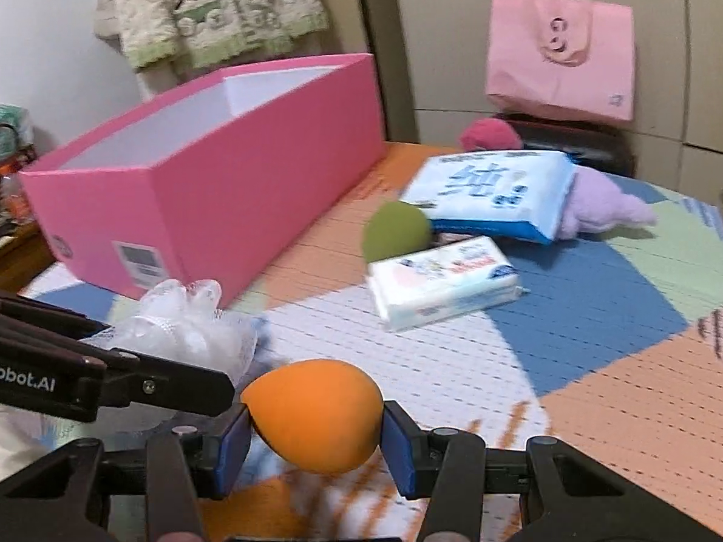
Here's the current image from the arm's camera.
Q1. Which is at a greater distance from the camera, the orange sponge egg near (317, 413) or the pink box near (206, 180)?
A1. The pink box.

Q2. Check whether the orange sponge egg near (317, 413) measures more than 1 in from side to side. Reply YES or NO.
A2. YES.

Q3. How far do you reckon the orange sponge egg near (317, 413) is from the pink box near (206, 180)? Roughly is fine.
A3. 18 cm.

